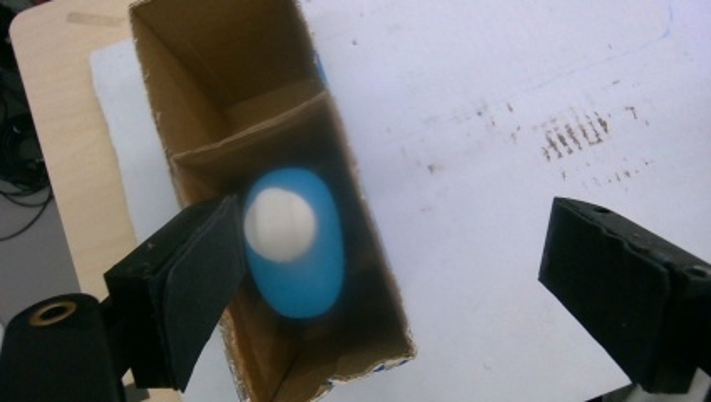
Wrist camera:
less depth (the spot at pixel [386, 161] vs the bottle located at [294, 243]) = bottle located at [294, 243]
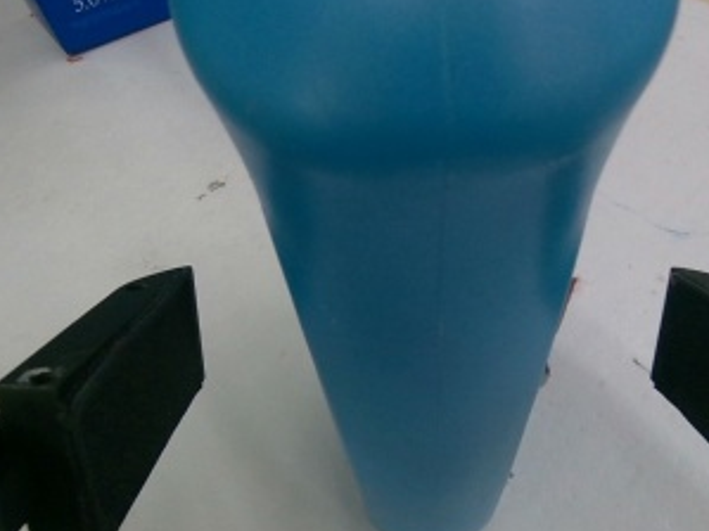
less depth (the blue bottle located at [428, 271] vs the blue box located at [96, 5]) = blue bottle
